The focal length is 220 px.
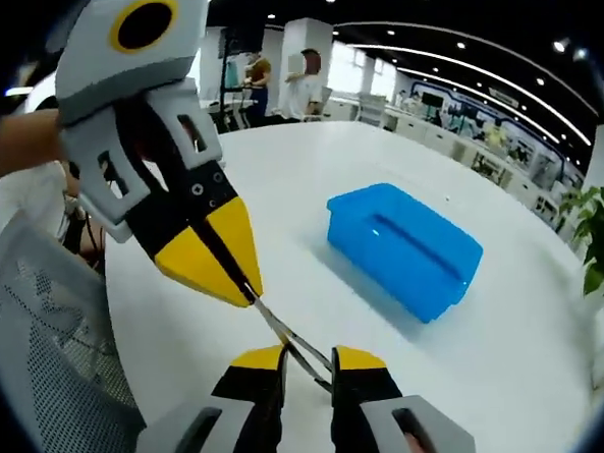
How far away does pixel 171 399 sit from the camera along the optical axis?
100 millimetres

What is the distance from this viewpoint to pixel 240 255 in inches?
3.61

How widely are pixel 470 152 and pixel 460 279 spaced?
4095 millimetres

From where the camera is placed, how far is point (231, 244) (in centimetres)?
9.0

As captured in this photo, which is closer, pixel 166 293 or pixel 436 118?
pixel 166 293

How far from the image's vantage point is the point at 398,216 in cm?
27.8

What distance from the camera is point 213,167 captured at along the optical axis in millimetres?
93

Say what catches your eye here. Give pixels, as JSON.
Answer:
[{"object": "thin steel tweezers", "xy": [289, 341]}]

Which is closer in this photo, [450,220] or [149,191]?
[149,191]

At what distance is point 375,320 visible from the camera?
0.573 ft

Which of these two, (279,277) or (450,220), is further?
(450,220)

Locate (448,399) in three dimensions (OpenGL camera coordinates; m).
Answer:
(0.124, -0.144, -0.104)

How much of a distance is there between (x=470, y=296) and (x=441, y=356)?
0.331ft

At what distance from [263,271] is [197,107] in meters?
0.164

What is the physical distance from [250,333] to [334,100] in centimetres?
321.3

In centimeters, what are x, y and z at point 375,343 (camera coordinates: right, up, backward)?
(6.2, -9.9, -15.6)

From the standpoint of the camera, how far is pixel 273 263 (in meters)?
0.223

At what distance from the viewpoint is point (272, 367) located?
74mm
